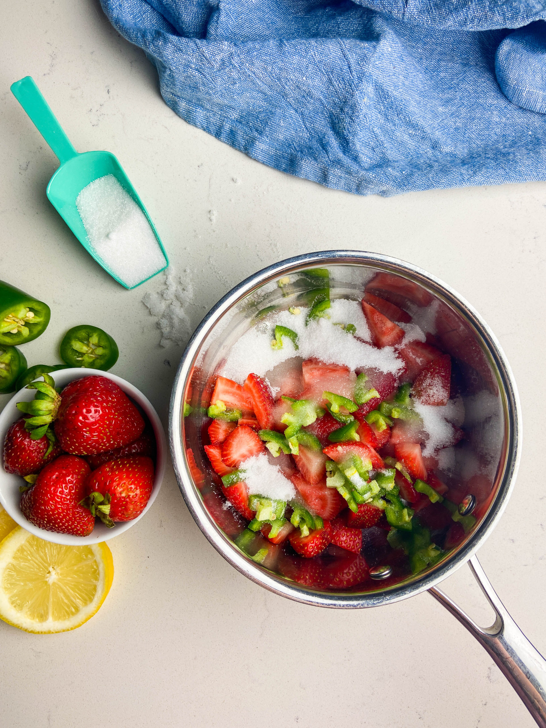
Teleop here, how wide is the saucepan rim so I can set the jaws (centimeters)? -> Somewhere near 17.8 centimeters.
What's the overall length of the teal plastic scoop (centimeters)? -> Estimated 14.0 centimeters.
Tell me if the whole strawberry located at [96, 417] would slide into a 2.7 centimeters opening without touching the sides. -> Nope
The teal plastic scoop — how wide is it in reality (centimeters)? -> Around 4.5 centimeters across.
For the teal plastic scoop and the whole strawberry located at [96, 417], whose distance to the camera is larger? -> Probably the teal plastic scoop.
